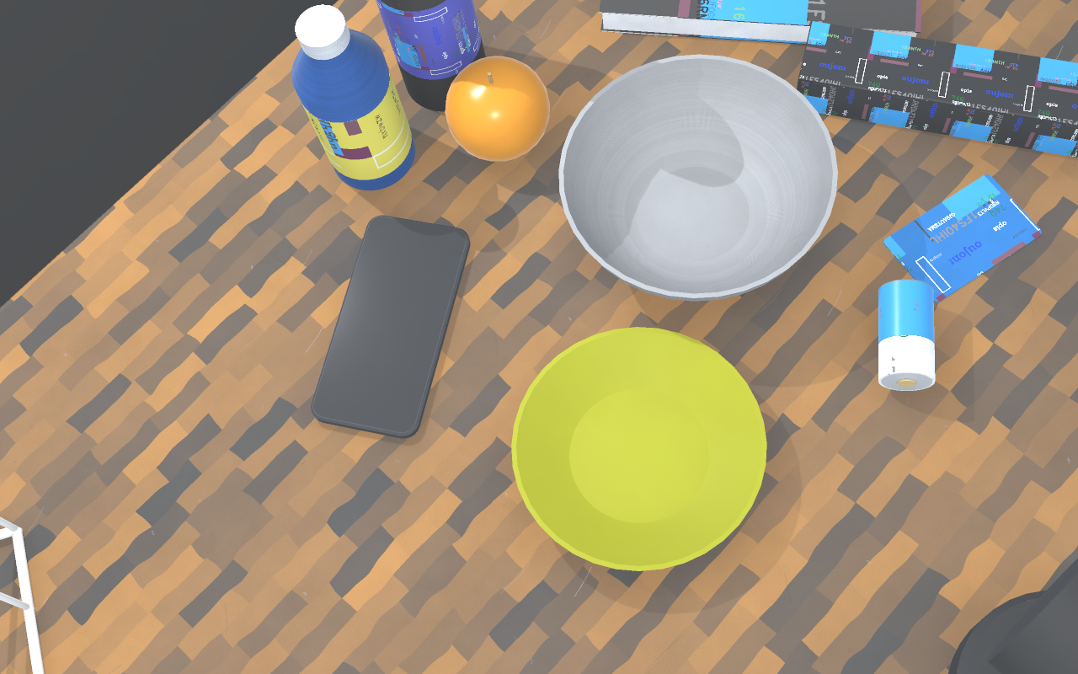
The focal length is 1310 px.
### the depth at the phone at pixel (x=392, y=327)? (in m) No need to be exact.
0.84

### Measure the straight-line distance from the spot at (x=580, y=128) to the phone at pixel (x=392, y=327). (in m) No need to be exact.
0.18

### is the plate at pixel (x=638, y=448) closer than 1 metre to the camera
Yes

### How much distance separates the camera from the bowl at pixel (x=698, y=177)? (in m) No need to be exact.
0.87

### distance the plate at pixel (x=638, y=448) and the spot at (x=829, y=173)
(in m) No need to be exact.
0.21

